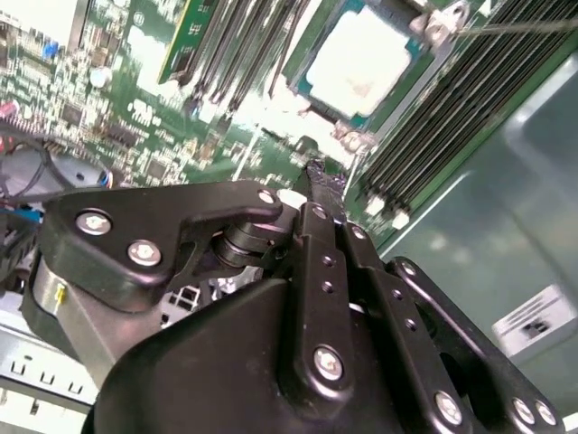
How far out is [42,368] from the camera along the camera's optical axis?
0.231 metres

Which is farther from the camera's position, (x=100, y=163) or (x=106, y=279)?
(x=100, y=163)

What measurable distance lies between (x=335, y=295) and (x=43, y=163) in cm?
23.1

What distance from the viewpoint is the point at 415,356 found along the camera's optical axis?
2.91 inches

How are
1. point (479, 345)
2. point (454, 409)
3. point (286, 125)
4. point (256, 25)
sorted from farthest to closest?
point (286, 125) > point (256, 25) > point (479, 345) > point (454, 409)

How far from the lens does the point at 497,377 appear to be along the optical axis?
3.36 inches

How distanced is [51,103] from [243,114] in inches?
4.63

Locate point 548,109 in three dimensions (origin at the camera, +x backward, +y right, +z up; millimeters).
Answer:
(-188, 138, 56)

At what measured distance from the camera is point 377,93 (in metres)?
0.194

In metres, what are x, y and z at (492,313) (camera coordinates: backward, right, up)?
(-0.158, 0.091, -0.044)

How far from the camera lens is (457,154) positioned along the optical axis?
0.713ft

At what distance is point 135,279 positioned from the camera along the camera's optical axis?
6.6cm

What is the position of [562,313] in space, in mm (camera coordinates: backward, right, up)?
(-133, 103, -37)

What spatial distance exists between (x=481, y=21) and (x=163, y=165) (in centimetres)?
19.9

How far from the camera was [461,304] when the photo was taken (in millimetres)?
176

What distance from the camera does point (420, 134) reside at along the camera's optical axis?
21.1 centimetres

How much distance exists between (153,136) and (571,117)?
0.228 m

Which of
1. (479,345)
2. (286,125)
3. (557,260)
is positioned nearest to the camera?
(479,345)

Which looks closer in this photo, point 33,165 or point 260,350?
point 260,350

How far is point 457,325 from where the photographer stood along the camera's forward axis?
10.0 cm

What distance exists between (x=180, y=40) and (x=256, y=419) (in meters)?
0.165

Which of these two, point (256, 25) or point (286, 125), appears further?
point (286, 125)
